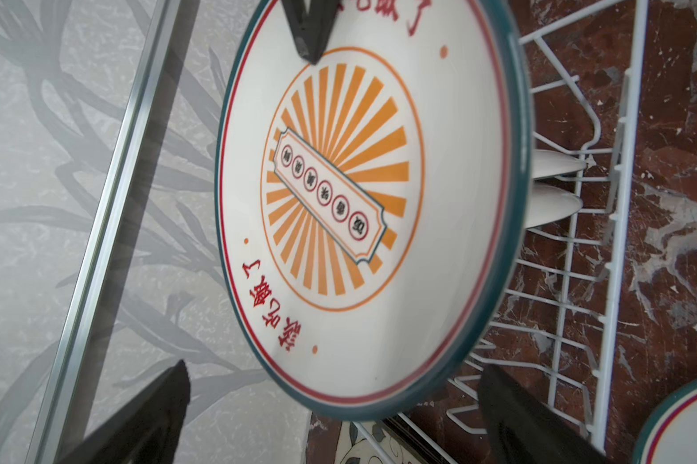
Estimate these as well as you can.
the plate located at <374, 154> distance from fingertips = 8 centimeters
distance from camera to the dish rack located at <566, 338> = 26 centimeters
the dish rack left/right of gripper = Right
